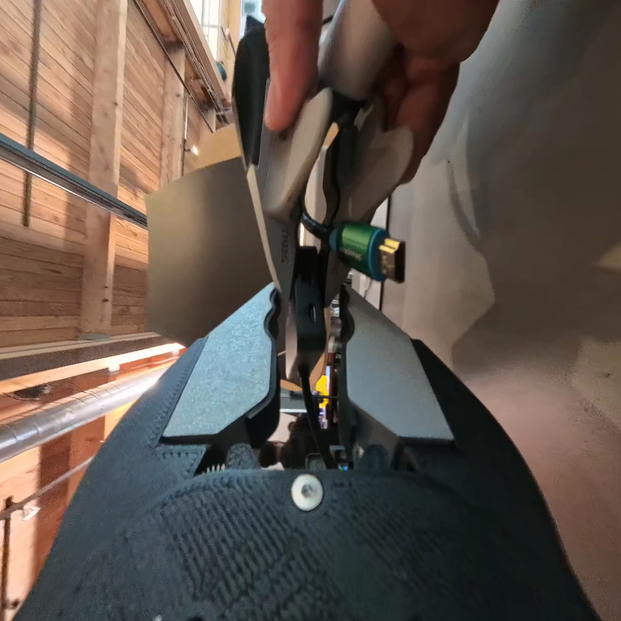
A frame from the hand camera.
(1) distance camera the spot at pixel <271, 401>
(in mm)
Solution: The spot at pixel <271, 401> sits about 73 millimeters away.
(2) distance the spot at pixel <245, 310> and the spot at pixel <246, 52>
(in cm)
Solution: Just about 11.4 centimeters.
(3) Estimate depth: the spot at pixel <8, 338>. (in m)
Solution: About 2.233 meters from the camera.
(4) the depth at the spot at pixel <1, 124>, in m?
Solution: 2.118 meters, roughly.
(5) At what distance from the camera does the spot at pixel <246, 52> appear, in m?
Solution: 0.115 meters, roughly.
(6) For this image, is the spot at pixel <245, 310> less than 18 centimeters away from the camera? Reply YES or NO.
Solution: YES.
